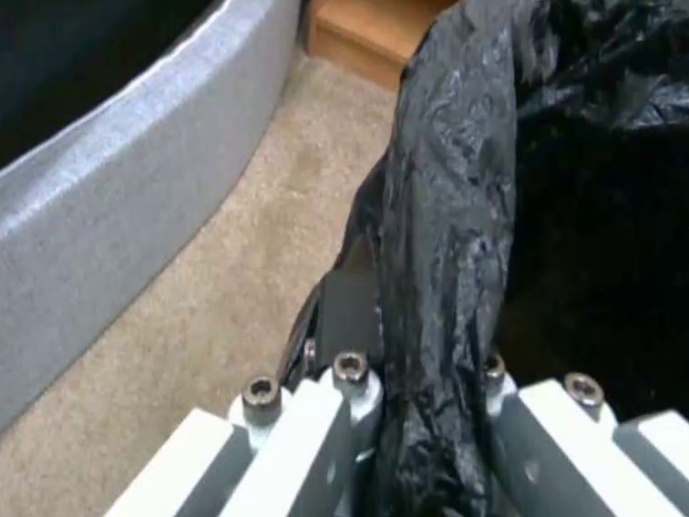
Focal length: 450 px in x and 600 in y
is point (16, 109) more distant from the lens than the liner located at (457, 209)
yes
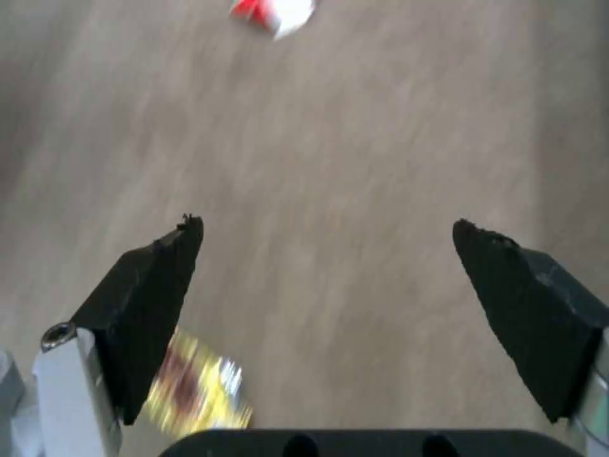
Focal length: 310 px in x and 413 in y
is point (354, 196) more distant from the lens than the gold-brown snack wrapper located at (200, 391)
yes
